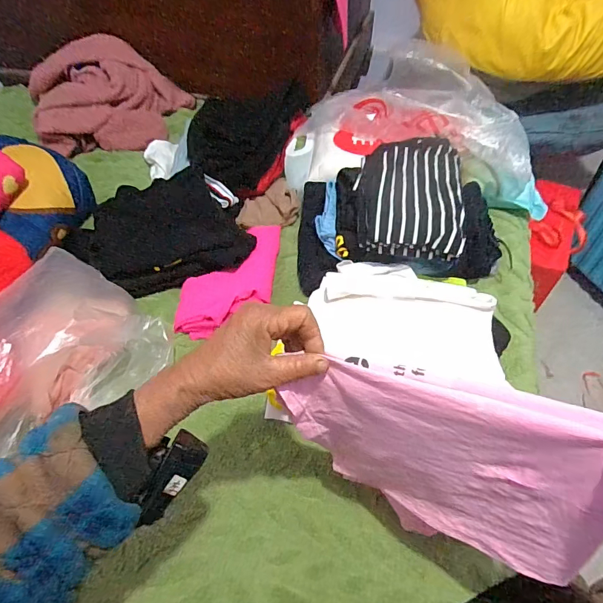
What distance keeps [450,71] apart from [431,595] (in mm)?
836

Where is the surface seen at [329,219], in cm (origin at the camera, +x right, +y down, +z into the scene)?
(4.7, -13.9, 68.2)

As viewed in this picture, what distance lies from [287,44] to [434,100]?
39.8 centimetres

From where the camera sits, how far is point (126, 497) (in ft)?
0.953

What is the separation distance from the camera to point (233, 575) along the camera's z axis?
0.469 m

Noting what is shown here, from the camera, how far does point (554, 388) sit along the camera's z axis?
3.491 ft

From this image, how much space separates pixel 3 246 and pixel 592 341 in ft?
4.533

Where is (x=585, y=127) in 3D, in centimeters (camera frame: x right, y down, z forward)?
(70.7, -43.4, 100.6)

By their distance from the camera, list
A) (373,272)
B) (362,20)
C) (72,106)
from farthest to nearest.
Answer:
(362,20) → (72,106) → (373,272)

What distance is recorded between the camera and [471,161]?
78.4 cm

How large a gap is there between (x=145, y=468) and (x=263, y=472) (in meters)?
0.263

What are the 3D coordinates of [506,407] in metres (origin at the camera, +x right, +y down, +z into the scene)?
(0.141, 0.073, 0.277)

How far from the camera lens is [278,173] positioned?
0.873m

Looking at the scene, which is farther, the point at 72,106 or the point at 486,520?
the point at 72,106

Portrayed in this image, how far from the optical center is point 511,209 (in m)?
0.796

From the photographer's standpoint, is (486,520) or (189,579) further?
(189,579)

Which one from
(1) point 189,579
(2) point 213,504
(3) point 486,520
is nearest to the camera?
(3) point 486,520

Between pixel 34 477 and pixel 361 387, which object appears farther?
pixel 361 387

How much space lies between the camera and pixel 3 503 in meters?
0.250

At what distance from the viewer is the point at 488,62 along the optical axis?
0.907 meters

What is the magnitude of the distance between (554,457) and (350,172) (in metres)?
0.497

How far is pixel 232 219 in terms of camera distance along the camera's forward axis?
0.805m

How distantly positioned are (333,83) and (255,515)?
107.9cm
